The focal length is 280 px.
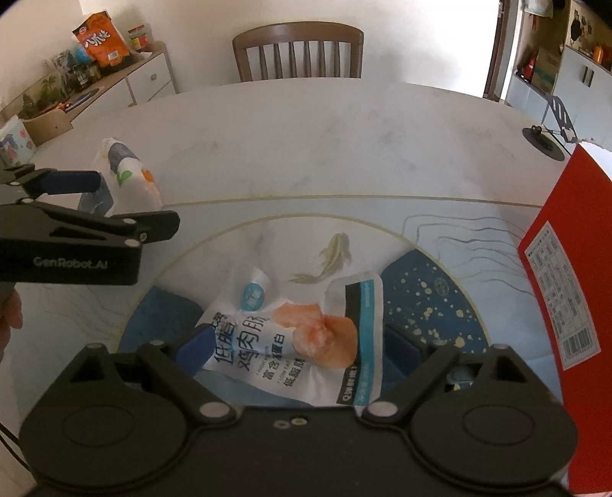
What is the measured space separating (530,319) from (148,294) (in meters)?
0.275

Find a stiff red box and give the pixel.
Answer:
(566, 291)

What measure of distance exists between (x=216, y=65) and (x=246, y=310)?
3.608ft

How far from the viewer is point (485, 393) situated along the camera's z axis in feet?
0.178

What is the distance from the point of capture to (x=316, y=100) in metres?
0.336

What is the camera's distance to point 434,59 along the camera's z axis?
0.794 m

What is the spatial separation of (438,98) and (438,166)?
0.650ft

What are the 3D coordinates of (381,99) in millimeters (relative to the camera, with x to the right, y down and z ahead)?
(112, -223, 335)

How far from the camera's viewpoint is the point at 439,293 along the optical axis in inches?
6.69

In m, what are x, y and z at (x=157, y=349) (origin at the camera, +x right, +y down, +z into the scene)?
(-0.047, 0.029, 0.083)

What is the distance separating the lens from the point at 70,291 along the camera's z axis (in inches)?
7.50

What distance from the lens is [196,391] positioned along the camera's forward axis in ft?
0.203

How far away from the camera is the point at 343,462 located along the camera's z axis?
42 mm

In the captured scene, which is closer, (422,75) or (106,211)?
(106,211)

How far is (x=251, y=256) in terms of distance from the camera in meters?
0.197

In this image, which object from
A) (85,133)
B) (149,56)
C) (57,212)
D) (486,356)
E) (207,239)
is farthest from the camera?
(149,56)

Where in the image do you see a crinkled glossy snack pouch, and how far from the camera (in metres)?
[306,337], 0.143 metres

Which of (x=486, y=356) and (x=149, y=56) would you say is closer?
(x=486, y=356)

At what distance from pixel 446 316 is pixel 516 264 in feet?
0.279
